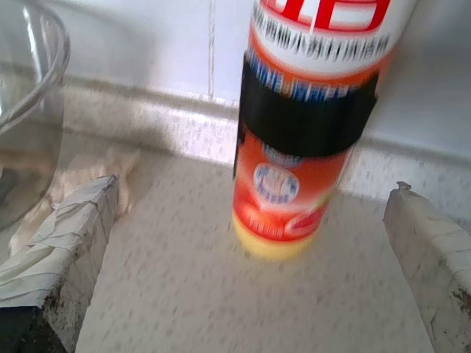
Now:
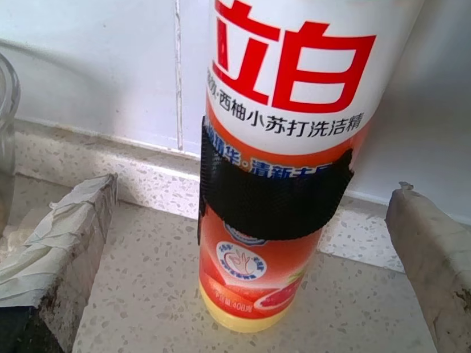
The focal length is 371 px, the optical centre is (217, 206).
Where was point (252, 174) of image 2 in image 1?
[292, 97]
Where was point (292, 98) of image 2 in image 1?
[332, 21]
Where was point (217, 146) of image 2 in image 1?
[260, 75]
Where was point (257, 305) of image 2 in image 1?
[288, 228]
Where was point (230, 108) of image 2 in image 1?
[275, 36]
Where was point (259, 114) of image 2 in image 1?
[302, 38]
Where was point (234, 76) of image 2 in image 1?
[282, 5]
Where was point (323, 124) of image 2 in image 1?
[356, 46]
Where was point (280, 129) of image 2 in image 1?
[319, 51]
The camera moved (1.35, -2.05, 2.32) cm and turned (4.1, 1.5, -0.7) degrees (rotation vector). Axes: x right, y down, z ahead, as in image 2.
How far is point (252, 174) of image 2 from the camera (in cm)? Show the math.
Same point in image 1: (292, 97)
Lens distortion: small
With the camera's turn undone = (292, 97) rotated by (-4.1, -1.5, 0.7) degrees = (282, 127)
Shift in y = 127 − 174 = -47 px
Pixels from centre = 127 − 206 = -79 px
Depth = (focal length × move down − pixels from centre × move ahead) ÷ shift = (371 × (-2.05) − (-79) × 2.32) ÷ (-47) = (-760.55 − (-183.28)) ÷ (-47) = -577.27 ÷ (-47) = 12.3 cm
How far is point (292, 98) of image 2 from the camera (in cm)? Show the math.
Same point in image 1: (332, 21)
Lens distortion: small
With the camera's turn undone = (332, 21) rotated by (-4.1, -1.5, 0.7) degrees = (320, 56)
Shift in y = 56 − 98 = -42 px
Pixels from centre = 56 − 206 = -150 px
Depth = (focal length × move down − pixels from centre × move ahead) ÷ shift = (371 × (-2.05) − (-150) × 2.32) ÷ (-42) = (-760.55 − (-348)) ÷ (-42) = -412.55 ÷ (-42) = 9.8 cm
